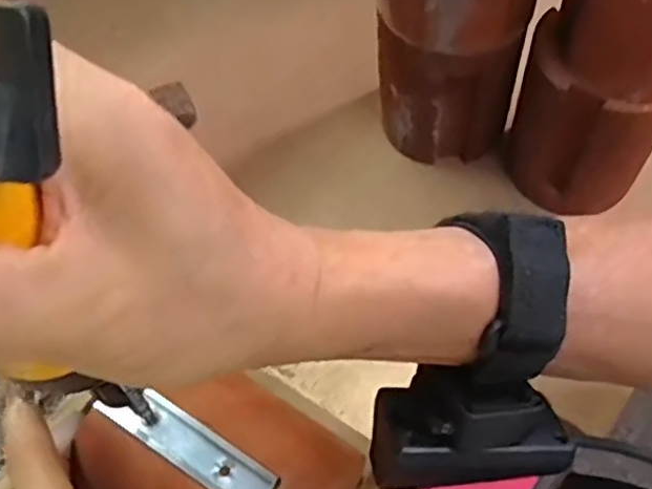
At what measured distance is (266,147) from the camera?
45.6 cm

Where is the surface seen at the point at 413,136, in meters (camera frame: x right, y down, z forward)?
(0.052, -0.063, 0.399)

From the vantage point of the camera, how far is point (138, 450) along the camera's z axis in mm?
277

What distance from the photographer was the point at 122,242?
0.15 meters

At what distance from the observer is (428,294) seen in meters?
0.20

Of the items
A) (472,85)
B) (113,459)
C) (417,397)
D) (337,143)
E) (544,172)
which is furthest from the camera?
(337,143)

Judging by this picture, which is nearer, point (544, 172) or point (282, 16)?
point (544, 172)

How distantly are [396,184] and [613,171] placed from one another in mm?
129

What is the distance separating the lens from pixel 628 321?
21.7 cm

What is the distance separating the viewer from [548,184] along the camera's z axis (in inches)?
15.33

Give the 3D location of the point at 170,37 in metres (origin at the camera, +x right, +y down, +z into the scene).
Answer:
(-0.107, -0.145, 0.494)

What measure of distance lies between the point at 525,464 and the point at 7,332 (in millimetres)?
177

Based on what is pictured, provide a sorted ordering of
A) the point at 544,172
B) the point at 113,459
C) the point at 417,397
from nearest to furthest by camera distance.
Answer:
the point at 417,397
the point at 113,459
the point at 544,172

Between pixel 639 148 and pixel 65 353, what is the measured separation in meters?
0.31

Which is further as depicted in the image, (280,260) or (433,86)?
(433,86)

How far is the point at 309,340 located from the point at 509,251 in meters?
0.07

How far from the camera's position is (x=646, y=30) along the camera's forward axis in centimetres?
27.2

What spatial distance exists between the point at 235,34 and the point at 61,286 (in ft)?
1.24

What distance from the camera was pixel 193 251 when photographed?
15.7cm

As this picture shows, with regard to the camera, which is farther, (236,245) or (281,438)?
(281,438)

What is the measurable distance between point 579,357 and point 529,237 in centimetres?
4.9

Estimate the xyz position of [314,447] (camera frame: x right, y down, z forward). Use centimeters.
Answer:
(-0.4, 8.3, 28.1)

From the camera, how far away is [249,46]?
1.585 feet
